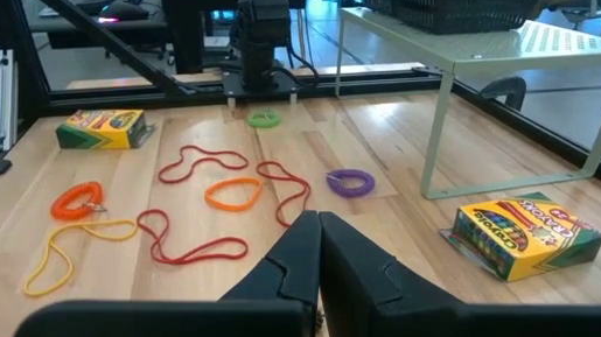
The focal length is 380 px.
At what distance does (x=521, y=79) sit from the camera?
2.166 feet

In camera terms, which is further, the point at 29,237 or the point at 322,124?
the point at 322,124

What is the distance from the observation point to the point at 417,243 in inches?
14.20

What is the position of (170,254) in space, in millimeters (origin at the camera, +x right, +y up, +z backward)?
(-116, -77, -336)

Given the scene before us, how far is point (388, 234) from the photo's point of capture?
1.211ft

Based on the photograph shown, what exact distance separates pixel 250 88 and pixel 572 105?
3.224m

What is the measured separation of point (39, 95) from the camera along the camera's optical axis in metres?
0.573

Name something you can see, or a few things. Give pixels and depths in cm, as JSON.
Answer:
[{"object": "crayon box", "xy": [526, 236], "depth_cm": 33.4}]

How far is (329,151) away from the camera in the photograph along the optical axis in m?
0.511

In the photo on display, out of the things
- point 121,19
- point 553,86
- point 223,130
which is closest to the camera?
point 223,130

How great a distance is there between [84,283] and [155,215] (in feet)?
0.318

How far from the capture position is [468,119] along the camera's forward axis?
61.7 centimetres

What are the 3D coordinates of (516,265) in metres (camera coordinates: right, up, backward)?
(0.175, -0.079, -0.314)

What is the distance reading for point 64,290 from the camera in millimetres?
298

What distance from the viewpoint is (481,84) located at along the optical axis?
68.0cm

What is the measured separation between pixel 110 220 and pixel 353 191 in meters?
0.255

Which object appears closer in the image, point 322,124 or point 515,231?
point 515,231

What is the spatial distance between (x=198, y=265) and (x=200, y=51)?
0.825 metres
